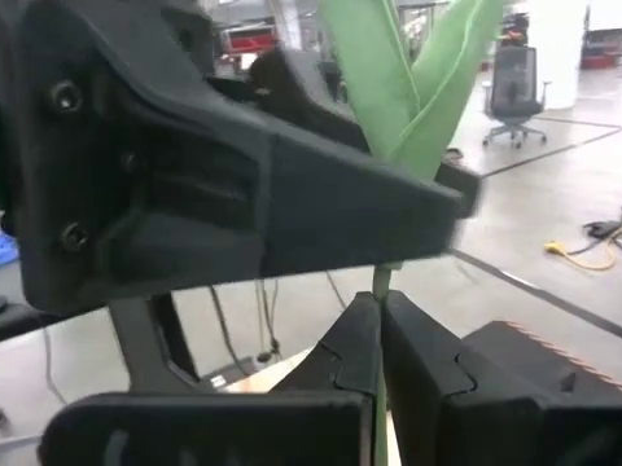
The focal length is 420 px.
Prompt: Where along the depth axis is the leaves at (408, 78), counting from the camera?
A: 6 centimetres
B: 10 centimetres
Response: B

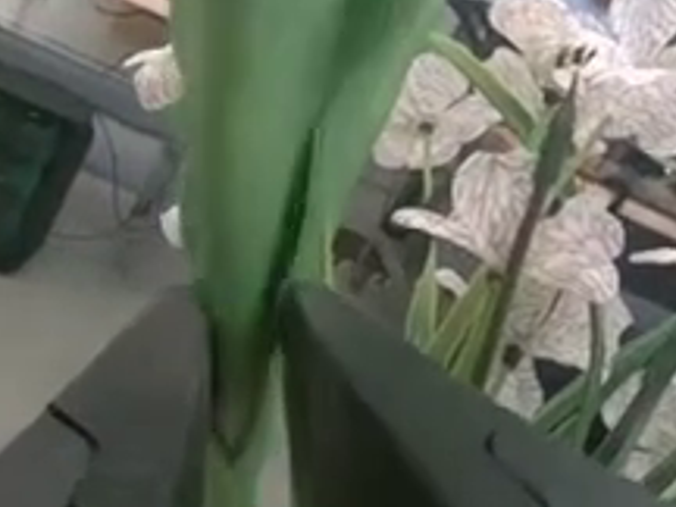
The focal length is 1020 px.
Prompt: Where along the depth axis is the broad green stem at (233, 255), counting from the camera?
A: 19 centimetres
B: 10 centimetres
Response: B

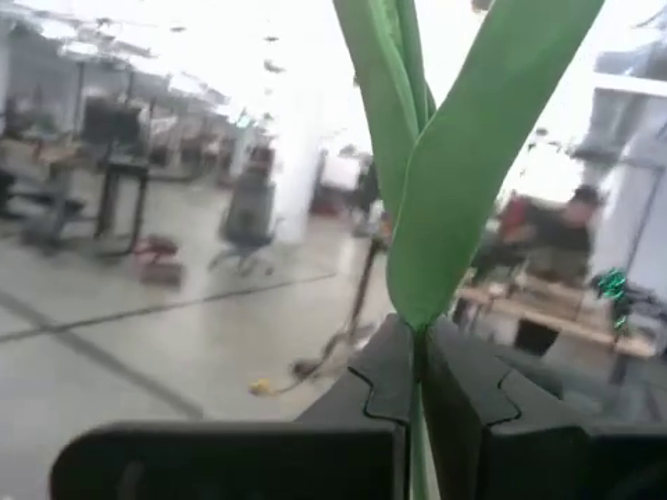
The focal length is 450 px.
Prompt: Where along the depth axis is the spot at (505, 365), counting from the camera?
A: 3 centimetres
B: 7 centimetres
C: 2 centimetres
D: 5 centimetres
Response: B

